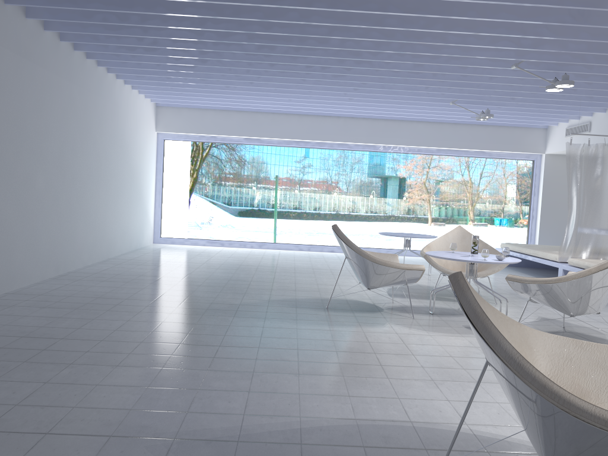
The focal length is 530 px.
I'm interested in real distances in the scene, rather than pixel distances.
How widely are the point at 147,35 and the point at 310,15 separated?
1709mm

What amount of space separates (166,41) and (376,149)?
16.3 ft

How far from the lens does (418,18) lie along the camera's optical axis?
4.47 m

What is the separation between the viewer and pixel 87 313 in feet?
13.3

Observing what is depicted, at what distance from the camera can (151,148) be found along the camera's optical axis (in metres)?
9.13

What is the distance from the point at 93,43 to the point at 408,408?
4.84m

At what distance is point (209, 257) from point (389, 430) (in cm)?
599

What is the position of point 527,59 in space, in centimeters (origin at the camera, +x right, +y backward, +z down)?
(221, -520, -167)

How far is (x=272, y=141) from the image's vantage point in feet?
31.3

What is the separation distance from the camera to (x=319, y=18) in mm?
4451

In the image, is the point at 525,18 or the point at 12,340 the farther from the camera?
the point at 525,18

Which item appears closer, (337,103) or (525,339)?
(525,339)

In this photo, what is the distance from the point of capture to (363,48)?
16.9 feet

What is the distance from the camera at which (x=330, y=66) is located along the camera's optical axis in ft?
20.3

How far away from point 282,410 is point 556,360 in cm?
118

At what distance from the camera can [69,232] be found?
592 cm

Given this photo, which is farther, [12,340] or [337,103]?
[337,103]

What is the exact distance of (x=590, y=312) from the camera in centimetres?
393

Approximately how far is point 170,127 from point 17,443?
7.90 metres

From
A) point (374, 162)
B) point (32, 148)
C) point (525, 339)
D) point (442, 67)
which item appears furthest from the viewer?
point (374, 162)

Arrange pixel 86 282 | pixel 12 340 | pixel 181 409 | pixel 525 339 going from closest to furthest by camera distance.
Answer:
1. pixel 525 339
2. pixel 181 409
3. pixel 12 340
4. pixel 86 282

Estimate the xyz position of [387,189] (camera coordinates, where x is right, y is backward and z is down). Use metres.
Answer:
(1.79, -11.27, -0.83)

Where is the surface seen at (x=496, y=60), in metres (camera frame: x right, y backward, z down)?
(2.03, -5.55, -1.77)
